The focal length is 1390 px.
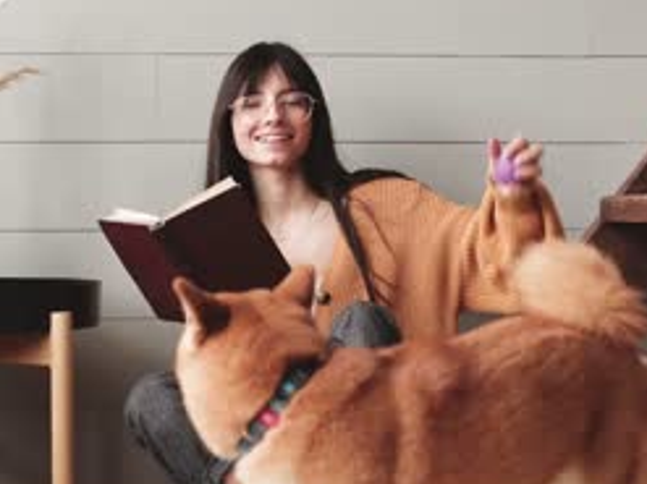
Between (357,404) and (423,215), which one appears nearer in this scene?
(357,404)

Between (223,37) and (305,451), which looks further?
(223,37)

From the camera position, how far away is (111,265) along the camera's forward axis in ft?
8.87

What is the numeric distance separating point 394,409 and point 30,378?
1.42 metres

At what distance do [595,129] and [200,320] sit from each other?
162 centimetres

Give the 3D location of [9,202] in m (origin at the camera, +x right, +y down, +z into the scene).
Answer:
(-0.61, -0.08, 2.67)

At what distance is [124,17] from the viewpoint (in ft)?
8.80

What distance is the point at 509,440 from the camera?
1480 mm

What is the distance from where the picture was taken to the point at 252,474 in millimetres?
1405

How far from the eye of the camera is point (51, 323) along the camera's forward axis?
2.28 metres

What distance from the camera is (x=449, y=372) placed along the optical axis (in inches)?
57.8

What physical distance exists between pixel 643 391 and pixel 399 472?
0.36 m

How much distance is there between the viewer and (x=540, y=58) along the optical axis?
281 cm

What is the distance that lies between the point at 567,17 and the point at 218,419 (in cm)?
165

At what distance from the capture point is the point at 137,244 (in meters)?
2.03

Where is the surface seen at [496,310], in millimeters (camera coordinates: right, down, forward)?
(284, 113, 2331)

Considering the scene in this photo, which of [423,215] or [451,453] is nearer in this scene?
[451,453]

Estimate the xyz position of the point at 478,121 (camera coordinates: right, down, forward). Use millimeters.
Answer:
(303, -237, 2792)

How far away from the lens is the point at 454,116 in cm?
278

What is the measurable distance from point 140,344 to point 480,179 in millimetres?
746

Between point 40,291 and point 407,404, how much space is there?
997 mm
